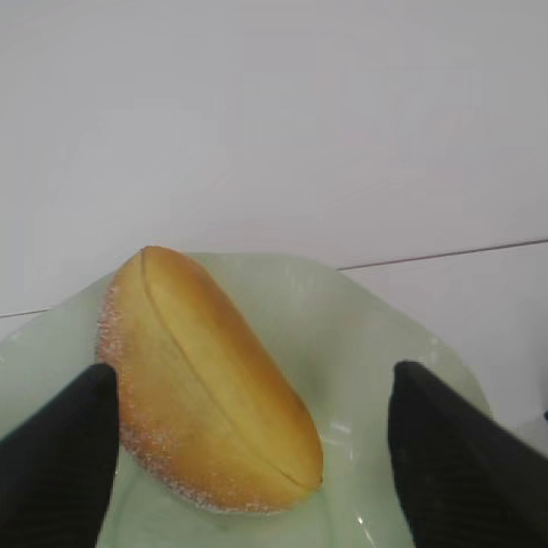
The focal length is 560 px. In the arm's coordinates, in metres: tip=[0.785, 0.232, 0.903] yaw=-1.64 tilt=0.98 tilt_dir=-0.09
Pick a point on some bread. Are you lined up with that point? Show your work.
Bread: pixel (216, 422)
Going straight down, the gripper lands at: (241, 510)
Error right in the image ≈ -0.010 m
Error up in the image ≈ 0.023 m
Image right, in the arm's axes = (cos(yaw), sin(yaw)) = (cos(-1.64), sin(-1.64)) = (-0.069, -0.998)
Image up, in the arm's axes = (-sin(yaw), cos(yaw)) = (0.998, -0.069)
Move = error right × image right + error up × image up = -0.010 × (-0.069, -0.998) + 0.023 × (0.998, -0.069) = (0.024, 0.008) m
Target = tip + move = (0.785, 0.232) + (0.024, 0.008) = (0.809, 0.240) m
Distance to move = √(0.024² + 0.008²) = 0.025 m
Lined up (within 0.02 m)? 0.025 ≥ 0.02, so no
